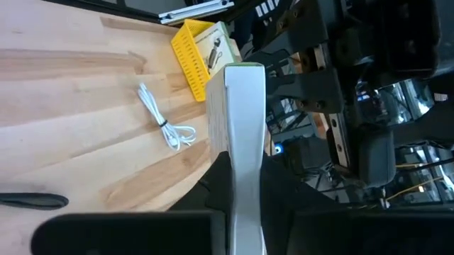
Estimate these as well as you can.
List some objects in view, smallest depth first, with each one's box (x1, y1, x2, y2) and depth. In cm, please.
black strap: [0, 193, 69, 210]; 20.5 cm
white cable: [138, 83, 196, 151]; 35.6 cm
yellow plastic basket: [172, 19, 214, 102]; 41.8 cm

